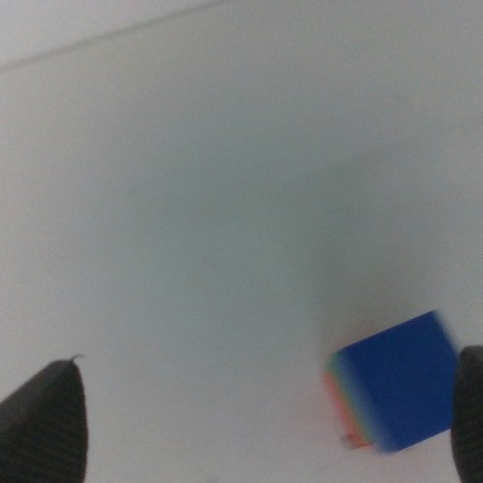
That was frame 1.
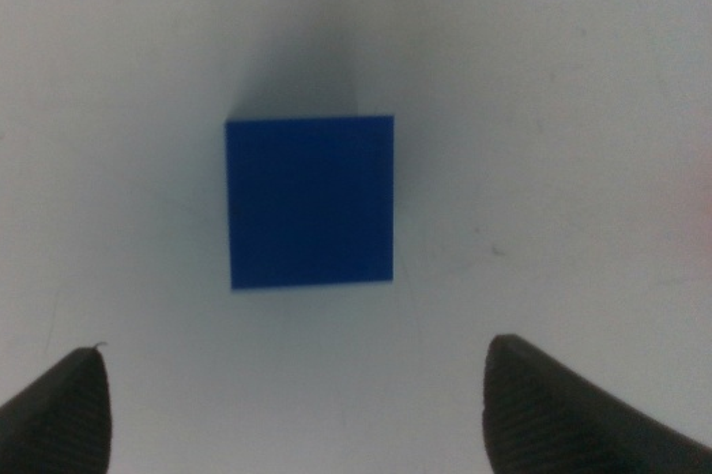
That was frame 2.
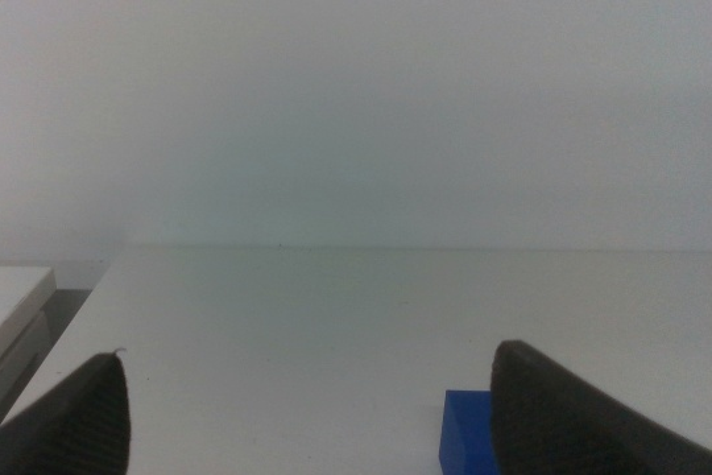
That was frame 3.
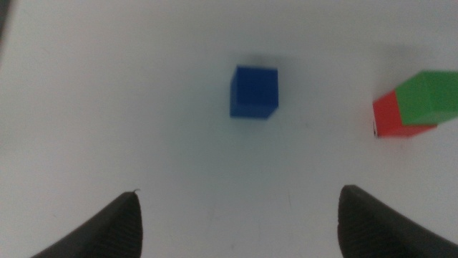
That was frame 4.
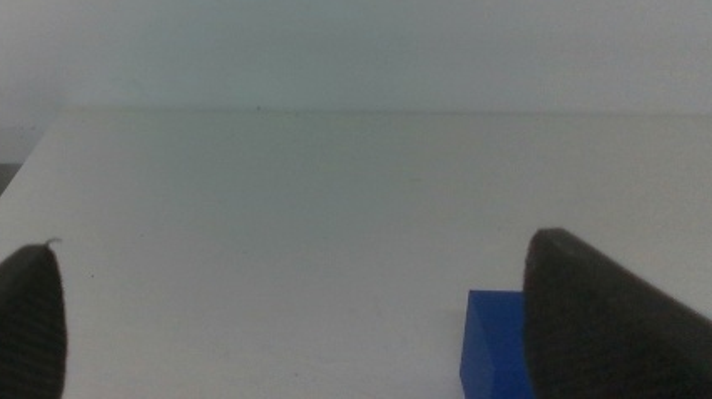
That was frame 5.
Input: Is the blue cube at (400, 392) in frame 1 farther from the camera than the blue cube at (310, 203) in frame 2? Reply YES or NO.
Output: YES
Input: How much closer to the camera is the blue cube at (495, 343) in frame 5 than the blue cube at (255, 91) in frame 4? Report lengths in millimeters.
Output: 56 mm
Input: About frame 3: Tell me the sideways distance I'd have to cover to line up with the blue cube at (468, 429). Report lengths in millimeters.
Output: right by 94 mm
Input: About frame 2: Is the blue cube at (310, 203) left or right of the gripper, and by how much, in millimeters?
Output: right by 7 mm
